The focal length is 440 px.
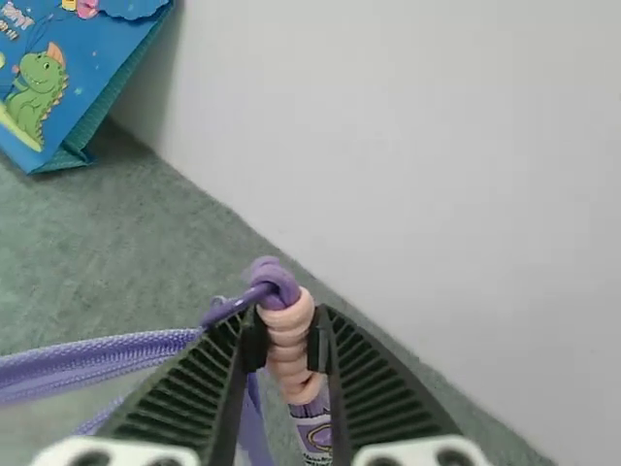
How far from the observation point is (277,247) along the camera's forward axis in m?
0.557

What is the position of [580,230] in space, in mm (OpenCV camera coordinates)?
(224, -3, 378)

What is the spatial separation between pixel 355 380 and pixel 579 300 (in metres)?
0.381

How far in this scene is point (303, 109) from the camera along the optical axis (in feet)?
1.526

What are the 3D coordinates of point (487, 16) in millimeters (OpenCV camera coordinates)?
(134, -174, 351)

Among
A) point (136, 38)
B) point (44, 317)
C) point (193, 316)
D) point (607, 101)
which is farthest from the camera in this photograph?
point (136, 38)

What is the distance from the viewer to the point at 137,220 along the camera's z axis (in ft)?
1.653

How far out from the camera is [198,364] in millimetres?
98

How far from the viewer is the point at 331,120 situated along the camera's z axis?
1.491 ft

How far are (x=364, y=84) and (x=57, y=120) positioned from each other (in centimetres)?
34.3

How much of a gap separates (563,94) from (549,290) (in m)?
0.177

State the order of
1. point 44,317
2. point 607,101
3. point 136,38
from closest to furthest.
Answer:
point 607,101
point 44,317
point 136,38

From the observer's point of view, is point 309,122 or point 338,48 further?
point 309,122

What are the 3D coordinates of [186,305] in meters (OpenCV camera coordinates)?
(-0.136, 0.073, 0.448)

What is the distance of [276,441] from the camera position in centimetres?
38.3

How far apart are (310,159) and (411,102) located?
13.0 cm

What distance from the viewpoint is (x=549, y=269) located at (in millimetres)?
403

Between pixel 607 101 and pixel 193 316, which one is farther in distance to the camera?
pixel 193 316

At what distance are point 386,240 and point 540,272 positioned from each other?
0.152 meters

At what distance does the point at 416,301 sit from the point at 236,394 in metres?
0.410

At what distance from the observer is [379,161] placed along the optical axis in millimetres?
445

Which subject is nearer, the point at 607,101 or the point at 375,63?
the point at 607,101

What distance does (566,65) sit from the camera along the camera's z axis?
337mm
